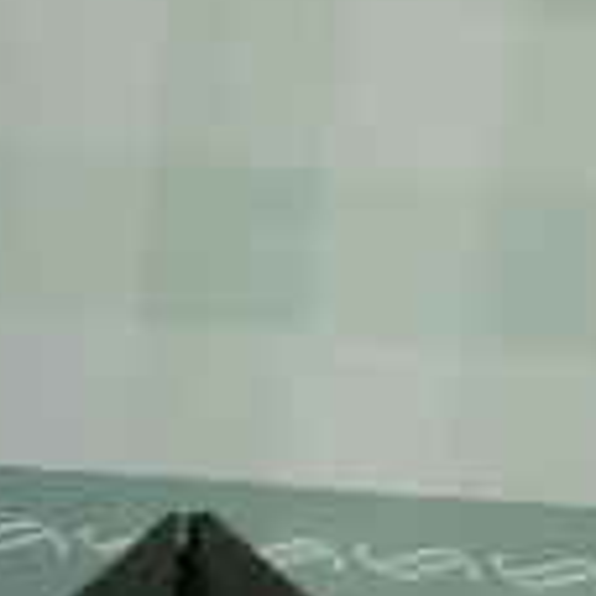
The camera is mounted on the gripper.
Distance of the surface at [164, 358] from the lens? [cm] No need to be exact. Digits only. 31
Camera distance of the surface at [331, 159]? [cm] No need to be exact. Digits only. 30
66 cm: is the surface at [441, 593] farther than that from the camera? No
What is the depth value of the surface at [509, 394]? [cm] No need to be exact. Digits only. 32
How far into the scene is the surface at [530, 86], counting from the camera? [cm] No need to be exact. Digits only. 30
